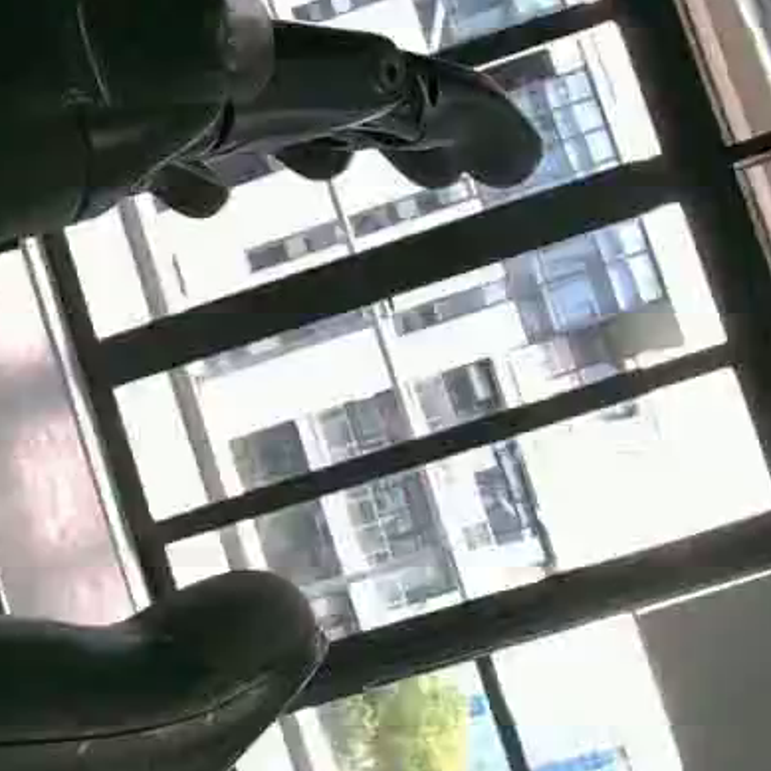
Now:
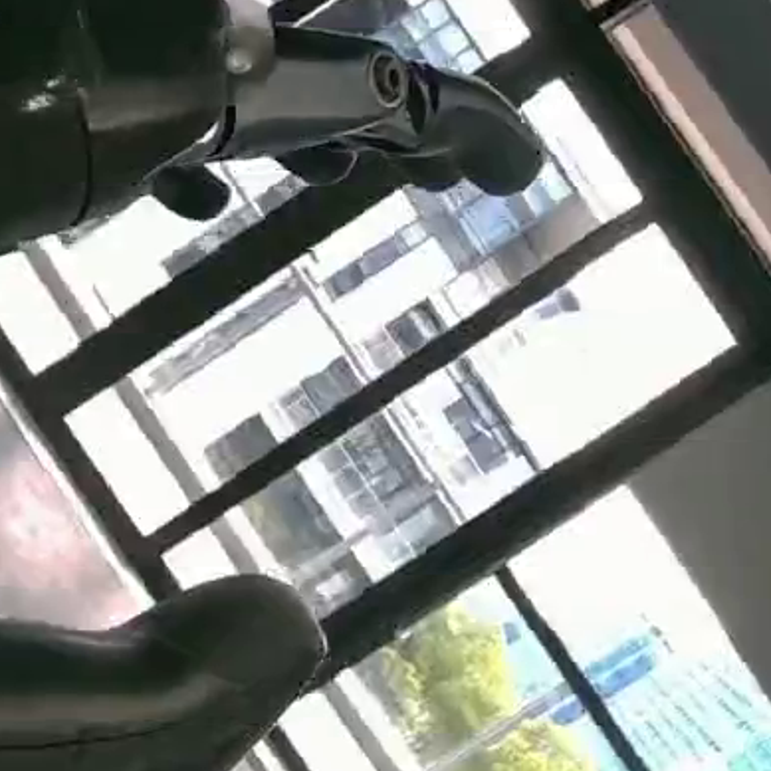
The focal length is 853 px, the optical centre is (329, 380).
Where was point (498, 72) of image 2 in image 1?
[623, 175]
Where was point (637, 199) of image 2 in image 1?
[721, 333]
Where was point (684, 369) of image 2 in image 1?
[724, 518]
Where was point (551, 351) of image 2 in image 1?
[602, 455]
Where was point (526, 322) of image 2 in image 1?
[585, 419]
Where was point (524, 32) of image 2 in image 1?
[657, 150]
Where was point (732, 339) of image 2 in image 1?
out of view
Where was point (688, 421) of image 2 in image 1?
[710, 568]
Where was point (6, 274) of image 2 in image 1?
[103, 234]
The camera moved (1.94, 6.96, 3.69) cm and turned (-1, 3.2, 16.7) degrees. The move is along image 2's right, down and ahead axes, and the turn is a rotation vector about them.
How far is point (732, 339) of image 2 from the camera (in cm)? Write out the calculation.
Same point in image 1: out of view, so can't triangulate
Depth by eye ≈ 267.9 cm
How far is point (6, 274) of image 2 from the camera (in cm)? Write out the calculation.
Same point in image 1: (103, 234)
Lens distortion: small
With the camera's turn undone = (103, 234) rotated by (1, -3.2, -16.7) degrees = (16, 296)
Shift in y = 296 - 274 = 22 px
Pixels from centre = 296 - 380 = -84 px
Depth = (focal length × move down - pixels from centre × move ahead) / shift = (853 × 6.96 - (-84) × 3.69) / 22 = (5936.88 - (-309.96)) / 22 = 6246.84 / 22 = 283.9 cm
